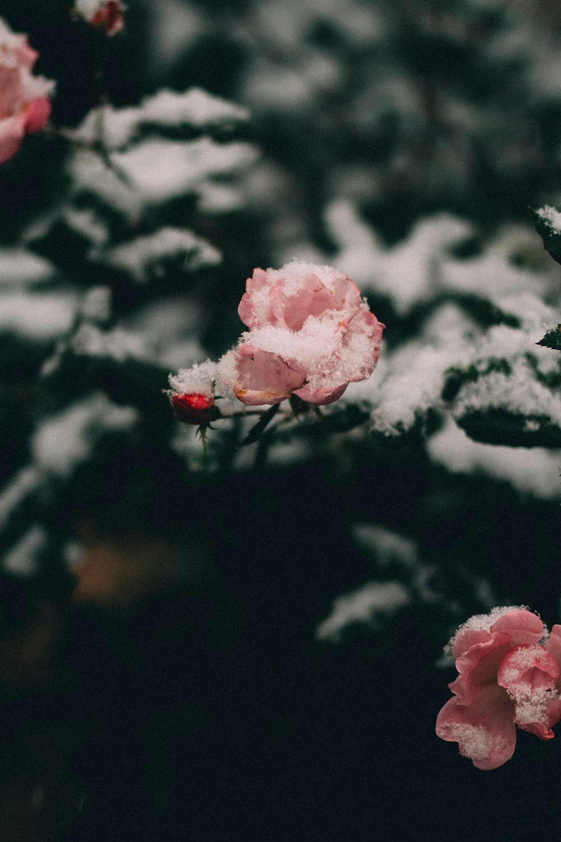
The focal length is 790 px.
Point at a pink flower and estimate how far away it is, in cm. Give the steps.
Position in the image: (301, 337)
Opposite edges: (224, 380), (365, 301)
Size in pixels = √((365 − 224)² + (380 − 301)²) = 162 px
True size ≈ 6.4 cm
Distance from the camera = focal length × true size ÷ size in pixels = 790 × 6.4 ÷ 162 = 31.2 cm
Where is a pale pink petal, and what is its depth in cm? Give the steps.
Position in the image: (481, 727)
Opposite edges: (447, 701), (513, 752)
Size in pixels = √((513 − 447)² + (752 − 701)²) = 83 px
True size ≈ 3.3 cm
Distance from the camera = focal length × true size ÷ size in pixels = 790 × 3.3 ÷ 83 = 31.4 cm
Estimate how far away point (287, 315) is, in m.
0.314
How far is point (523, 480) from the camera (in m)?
0.431
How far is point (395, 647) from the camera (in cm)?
44.5
